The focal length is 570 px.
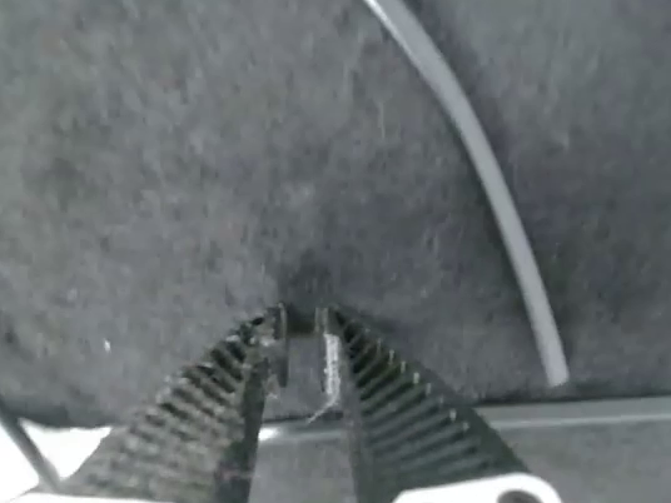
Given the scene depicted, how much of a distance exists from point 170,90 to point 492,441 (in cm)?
7.9

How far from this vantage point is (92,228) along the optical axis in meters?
0.113

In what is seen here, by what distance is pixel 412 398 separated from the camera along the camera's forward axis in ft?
0.326

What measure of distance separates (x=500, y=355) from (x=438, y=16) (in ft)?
0.232

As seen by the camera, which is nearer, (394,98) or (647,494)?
(394,98)

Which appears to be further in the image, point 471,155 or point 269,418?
point 269,418

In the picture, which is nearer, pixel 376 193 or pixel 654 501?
pixel 376 193

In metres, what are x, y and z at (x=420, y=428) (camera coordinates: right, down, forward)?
(0.014, 0.029, 0.093)

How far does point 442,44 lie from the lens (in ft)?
0.306

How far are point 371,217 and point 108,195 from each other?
5.1 centimetres

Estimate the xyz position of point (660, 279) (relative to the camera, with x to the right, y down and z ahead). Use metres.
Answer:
(0.064, 0.006, 0.113)

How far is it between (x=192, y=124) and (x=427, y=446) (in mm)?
68

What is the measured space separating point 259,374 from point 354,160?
4.4 centimetres

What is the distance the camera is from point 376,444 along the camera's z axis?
3.55 inches

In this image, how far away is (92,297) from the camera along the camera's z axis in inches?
4.76

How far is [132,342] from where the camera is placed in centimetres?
12.6

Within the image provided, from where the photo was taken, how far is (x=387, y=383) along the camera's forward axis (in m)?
0.103

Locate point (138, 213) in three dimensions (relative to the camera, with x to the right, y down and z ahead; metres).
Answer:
(-0.038, -0.007, 0.111)

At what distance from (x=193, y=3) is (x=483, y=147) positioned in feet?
0.178

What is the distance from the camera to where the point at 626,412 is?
128 millimetres

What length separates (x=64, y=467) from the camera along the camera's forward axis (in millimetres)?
147
